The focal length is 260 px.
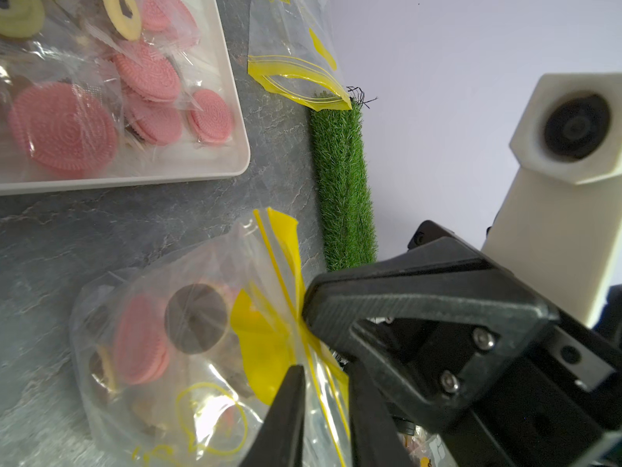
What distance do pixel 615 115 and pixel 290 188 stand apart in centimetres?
32.6

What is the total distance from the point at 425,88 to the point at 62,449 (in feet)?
2.244

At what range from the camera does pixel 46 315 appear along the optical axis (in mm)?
155

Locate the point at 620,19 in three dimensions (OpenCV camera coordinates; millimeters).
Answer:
(507, -329, 405)

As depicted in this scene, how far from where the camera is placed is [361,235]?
0.473m

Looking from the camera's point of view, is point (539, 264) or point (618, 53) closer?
point (539, 264)

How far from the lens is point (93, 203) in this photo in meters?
0.179

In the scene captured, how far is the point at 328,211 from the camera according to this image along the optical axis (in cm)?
42.9

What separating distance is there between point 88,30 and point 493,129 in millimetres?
620

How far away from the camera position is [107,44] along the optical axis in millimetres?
155

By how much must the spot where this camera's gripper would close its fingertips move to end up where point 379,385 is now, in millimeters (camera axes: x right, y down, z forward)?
(22, 4, 2)

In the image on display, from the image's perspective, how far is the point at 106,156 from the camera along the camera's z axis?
164 millimetres

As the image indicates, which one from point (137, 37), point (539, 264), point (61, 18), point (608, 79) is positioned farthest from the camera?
point (137, 37)

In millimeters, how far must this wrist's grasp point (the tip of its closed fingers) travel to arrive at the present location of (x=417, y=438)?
202

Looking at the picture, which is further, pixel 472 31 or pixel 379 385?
pixel 472 31

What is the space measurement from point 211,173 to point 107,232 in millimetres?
85

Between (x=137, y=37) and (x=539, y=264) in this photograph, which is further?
(x=137, y=37)

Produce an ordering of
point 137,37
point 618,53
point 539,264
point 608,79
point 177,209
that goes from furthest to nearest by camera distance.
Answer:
1. point 618,53
2. point 177,209
3. point 137,37
4. point 539,264
5. point 608,79

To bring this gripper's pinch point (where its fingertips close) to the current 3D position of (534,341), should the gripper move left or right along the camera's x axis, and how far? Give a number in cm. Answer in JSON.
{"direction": "right", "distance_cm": 7.3}

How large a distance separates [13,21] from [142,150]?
0.081 metres

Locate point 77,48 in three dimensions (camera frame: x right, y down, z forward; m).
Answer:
(-0.122, -0.091, 0.141)

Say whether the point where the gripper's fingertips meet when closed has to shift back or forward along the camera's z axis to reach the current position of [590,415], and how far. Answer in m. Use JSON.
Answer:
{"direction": "back", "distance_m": 0.020}

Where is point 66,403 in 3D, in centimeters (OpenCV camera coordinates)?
(-14.1, 9.1, 15.8)

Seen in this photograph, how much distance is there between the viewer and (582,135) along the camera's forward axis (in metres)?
0.080

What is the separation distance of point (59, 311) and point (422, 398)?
199 mm

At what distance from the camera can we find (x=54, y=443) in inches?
5.98

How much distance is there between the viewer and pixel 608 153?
7.4 centimetres
